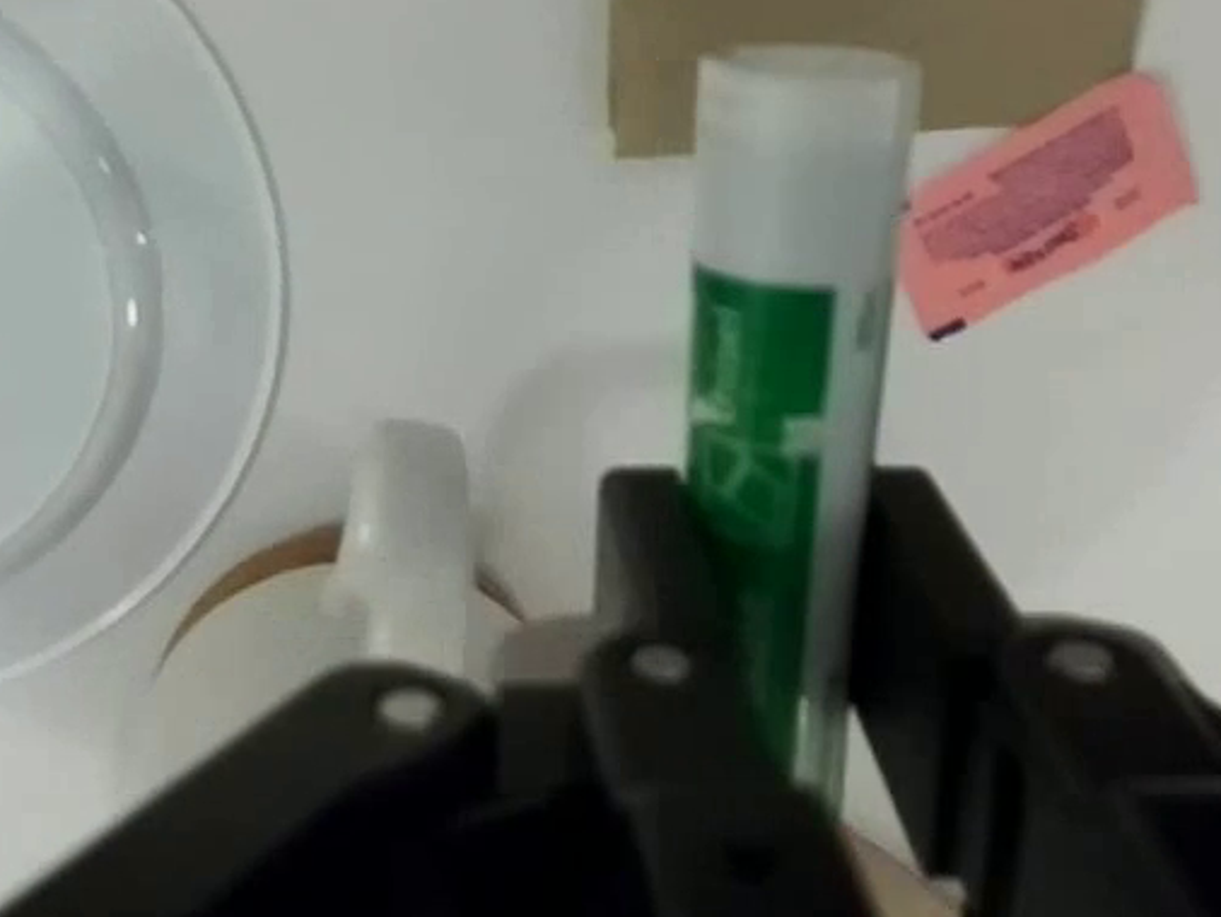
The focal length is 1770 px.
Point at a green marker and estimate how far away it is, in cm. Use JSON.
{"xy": [807, 107], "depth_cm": 14.6}
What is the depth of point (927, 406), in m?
0.38
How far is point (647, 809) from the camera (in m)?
0.10
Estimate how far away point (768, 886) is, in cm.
9.5
